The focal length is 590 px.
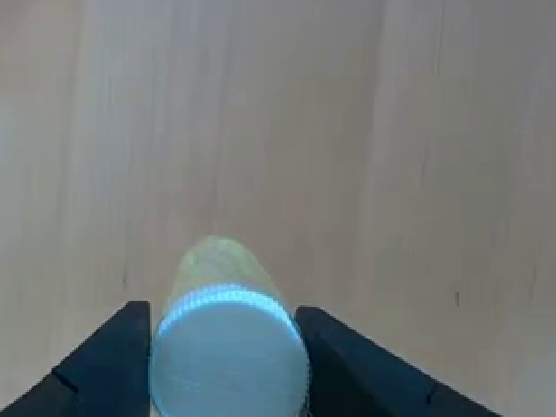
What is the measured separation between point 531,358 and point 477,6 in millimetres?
114

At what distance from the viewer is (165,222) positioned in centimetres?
17.9

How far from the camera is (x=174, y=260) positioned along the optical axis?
180mm

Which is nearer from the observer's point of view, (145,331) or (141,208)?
(145,331)

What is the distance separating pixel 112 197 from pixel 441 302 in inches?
4.34

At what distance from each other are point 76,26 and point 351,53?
0.280ft

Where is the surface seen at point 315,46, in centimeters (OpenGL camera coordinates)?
(1.0, 5.0, -18.8)

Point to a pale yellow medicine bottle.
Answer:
(224,352)

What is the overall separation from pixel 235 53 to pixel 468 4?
2.95 inches

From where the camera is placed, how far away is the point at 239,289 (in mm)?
92

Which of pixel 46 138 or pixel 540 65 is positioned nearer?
pixel 46 138

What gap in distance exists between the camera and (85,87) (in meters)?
0.17

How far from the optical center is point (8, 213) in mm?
169

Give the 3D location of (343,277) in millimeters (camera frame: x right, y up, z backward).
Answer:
(20, -22, -191)

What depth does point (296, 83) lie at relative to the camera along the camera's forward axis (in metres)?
0.19

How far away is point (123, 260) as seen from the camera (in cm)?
17.7

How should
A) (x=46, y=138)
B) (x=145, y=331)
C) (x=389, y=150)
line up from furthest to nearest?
(x=389, y=150)
(x=46, y=138)
(x=145, y=331)

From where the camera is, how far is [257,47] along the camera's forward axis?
184mm
